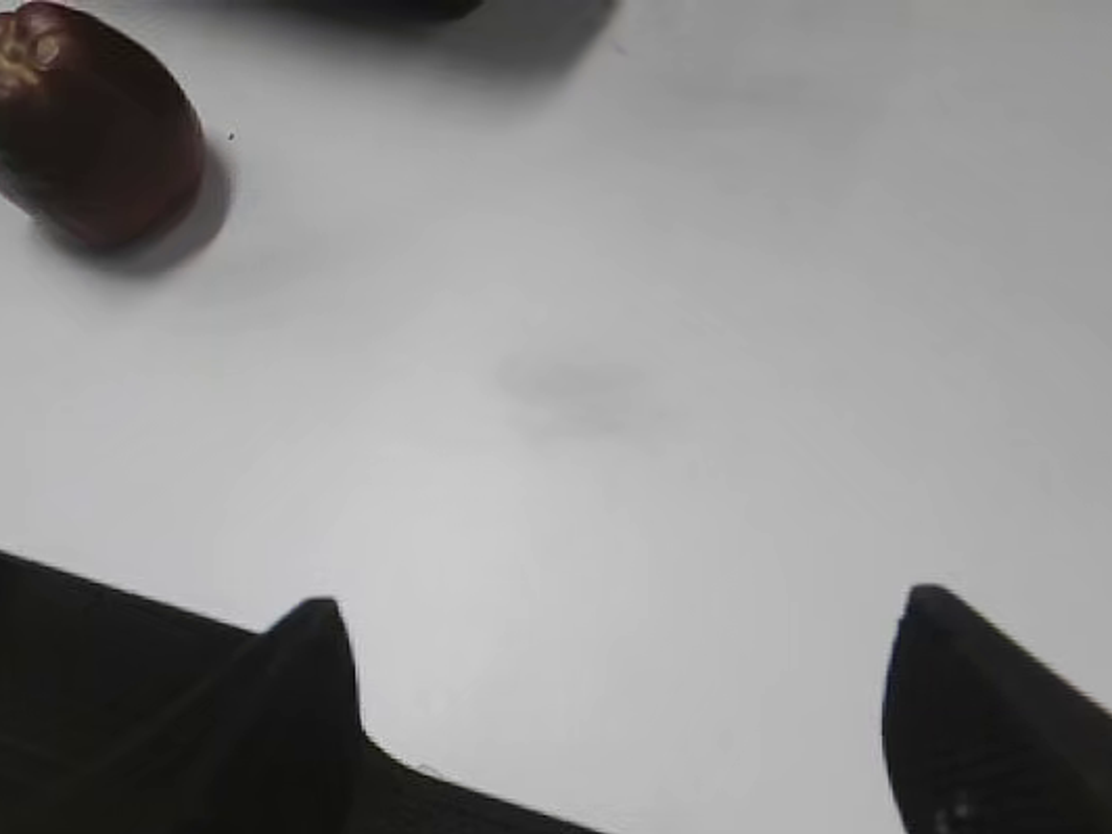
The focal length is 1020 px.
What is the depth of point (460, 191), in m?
0.402
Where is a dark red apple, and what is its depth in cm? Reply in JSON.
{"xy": [80, 126], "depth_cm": 34.3}
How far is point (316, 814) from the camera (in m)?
0.106
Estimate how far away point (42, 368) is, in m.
0.378
